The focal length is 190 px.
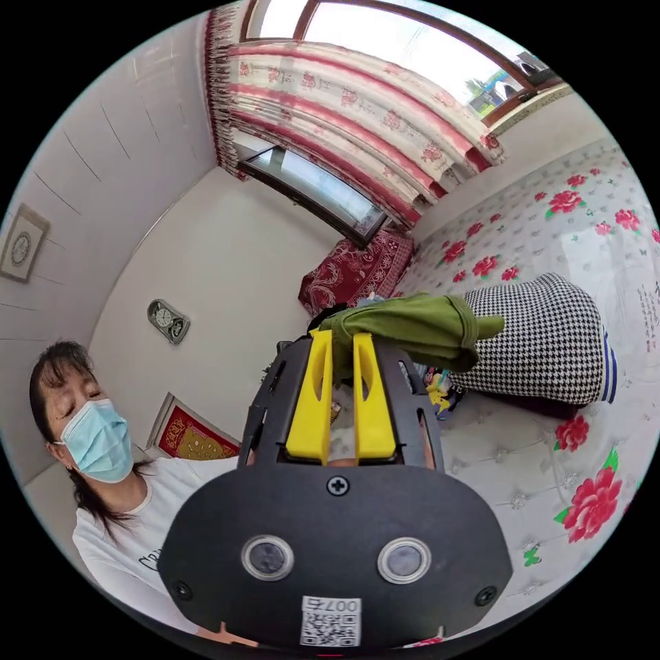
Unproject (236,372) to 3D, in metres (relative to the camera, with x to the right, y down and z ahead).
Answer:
(-0.984, 0.376, 1.856)

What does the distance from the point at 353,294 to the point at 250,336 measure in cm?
110.8

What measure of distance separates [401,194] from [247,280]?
1654mm

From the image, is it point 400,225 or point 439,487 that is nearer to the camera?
point 439,487

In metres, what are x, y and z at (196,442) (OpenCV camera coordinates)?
(-1.686, 1.317, 1.854)

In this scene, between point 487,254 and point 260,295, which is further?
point 260,295

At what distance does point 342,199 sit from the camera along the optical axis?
5.446 ft

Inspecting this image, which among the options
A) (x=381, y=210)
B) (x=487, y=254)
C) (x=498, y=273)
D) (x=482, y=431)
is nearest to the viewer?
(x=482, y=431)

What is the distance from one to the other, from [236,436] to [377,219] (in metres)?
2.709

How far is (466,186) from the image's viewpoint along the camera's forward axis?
0.877 meters

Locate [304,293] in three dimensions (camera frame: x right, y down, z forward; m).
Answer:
(-0.265, -0.422, 1.860)

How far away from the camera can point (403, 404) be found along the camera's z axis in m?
0.071

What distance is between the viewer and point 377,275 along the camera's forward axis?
5.266 ft

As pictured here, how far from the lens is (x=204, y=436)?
1865mm

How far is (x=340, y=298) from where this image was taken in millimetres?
1578

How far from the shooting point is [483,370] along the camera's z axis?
361 millimetres

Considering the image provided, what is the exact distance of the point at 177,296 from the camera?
5.459 feet

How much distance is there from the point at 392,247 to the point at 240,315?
162.5 centimetres

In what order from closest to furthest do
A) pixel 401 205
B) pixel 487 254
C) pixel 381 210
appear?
1. pixel 487 254
2. pixel 401 205
3. pixel 381 210

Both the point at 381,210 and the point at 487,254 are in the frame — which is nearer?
the point at 487,254

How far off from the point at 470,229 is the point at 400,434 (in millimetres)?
1470

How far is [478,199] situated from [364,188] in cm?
90.2

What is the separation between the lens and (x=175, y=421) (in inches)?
70.90
